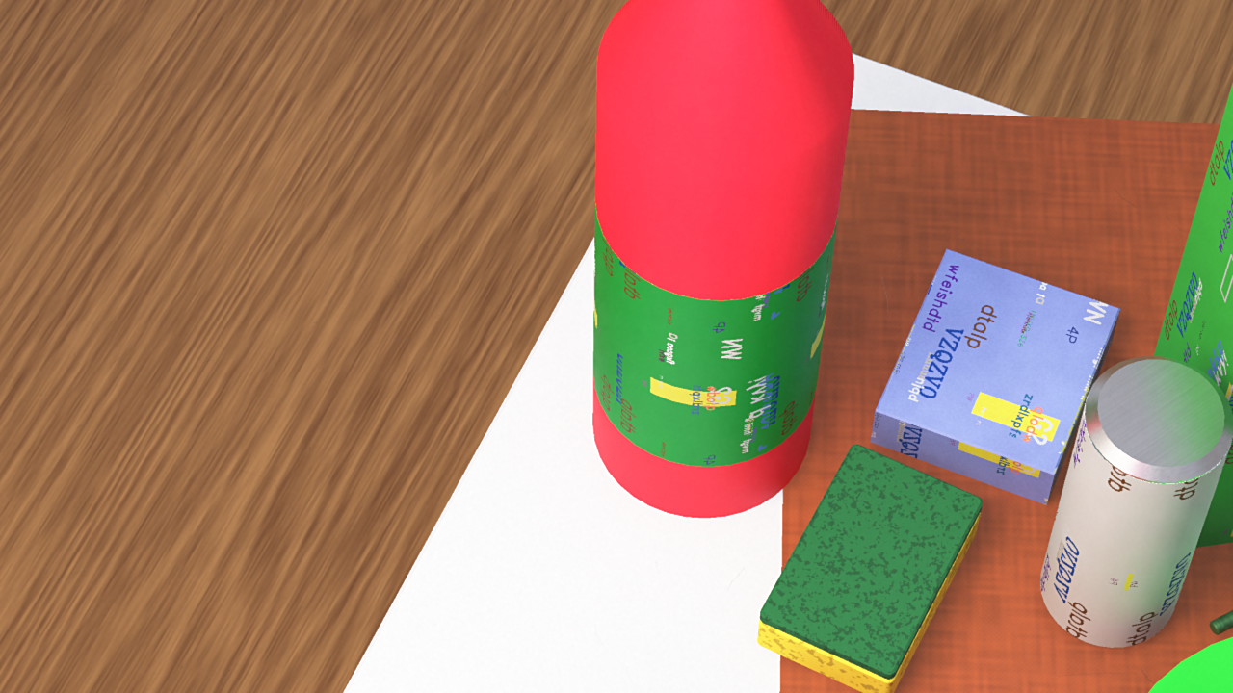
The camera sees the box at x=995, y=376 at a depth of 4.1 ft.
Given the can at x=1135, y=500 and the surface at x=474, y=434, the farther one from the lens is the surface at x=474, y=434.
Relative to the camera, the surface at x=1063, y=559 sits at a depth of 3.9 ft.
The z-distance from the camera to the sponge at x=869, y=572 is 3.9 ft.
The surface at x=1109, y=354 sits 4.2 ft from the camera.
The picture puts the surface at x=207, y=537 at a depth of 7.0 ft.
